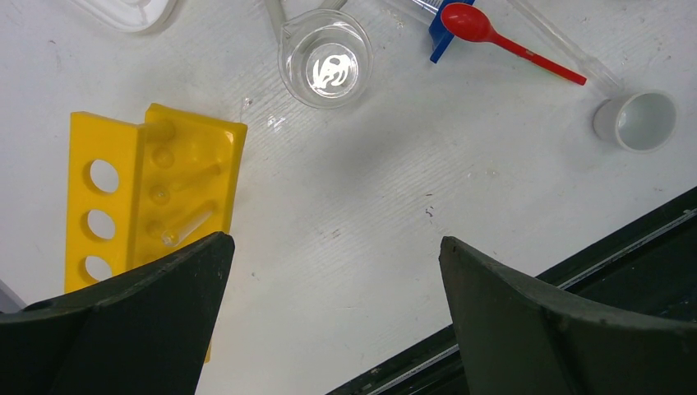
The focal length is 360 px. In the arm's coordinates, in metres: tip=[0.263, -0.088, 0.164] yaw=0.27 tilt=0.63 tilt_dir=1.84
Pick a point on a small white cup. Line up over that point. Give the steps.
Small white cup: pixel (634, 119)
Spot straight below the gripper: (342, 175)
Error right in the picture: about 0.227 m
Error up in the picture: about 0.047 m
Picture right, in the arm's axes = (cos(yaw), sin(yaw)) = (cos(0.27), sin(0.27)) = (0.964, 0.267)
Picture up, in the arm's axes = (-sin(yaw), cos(yaw)) = (-0.267, 0.964)
Move = error right * picture right + error up * picture up = 0.227 * (0.964, 0.267) + 0.047 * (-0.267, 0.964) = (0.206, 0.106) m
New position = tip + move = (0.263, -0.088) + (0.206, 0.106) = (0.469, 0.018) m
Distance to move = sqrt(0.206^2 + 0.106^2) = 0.232 m
Lined up before the move (within 0.02 m)? 0.232 >= 0.02, so no
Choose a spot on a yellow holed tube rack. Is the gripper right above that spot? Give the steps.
Yellow holed tube rack: pixel (173, 155)
Spot straight below the gripper: (342, 175)
Error right in the picture: about -0.136 m
Error up in the picture: about 0.018 m
Picture right, in the arm's axes = (cos(yaw), sin(yaw)) = (cos(0.27), sin(0.27)) = (0.964, 0.267)
Picture up, in the arm's axes = (-sin(yaw), cos(yaw)) = (-0.267, 0.964)
Move = error right * picture right + error up * picture up = -0.136 * (0.964, 0.267) + 0.018 * (-0.267, 0.964) = (-0.136, -0.019) m
New position = tip + move = (0.263, -0.088) + (-0.136, -0.019) = (0.127, -0.107) m
Distance to move = sqrt((-0.136)^2 + (-0.019)^2) = 0.137 m
Lined up (within 0.02 m)? 0.137 >= 0.02, so no
